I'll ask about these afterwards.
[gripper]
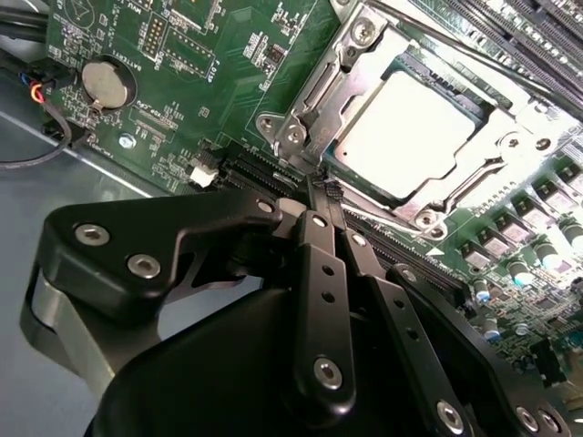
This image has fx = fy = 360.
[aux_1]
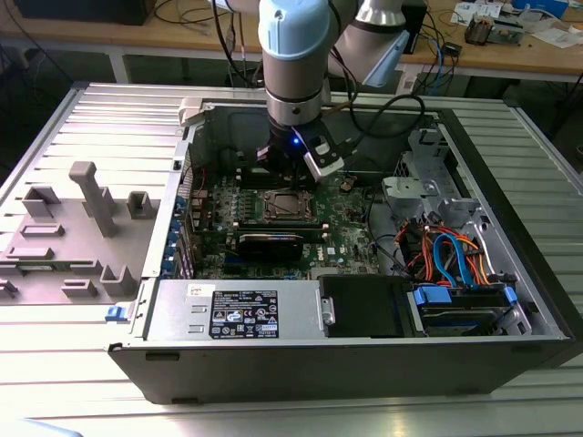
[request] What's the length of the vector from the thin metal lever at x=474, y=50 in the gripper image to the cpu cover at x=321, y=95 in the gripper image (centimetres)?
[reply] 5.4
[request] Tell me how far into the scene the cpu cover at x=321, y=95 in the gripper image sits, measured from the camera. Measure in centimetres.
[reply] 13.7
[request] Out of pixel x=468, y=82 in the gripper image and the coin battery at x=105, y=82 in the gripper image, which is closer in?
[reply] pixel x=468, y=82 in the gripper image
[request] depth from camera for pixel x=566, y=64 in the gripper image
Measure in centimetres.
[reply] 11.9
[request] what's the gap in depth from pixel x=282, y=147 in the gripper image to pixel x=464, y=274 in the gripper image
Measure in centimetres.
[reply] 2.9
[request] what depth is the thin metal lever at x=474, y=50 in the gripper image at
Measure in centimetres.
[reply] 12.2
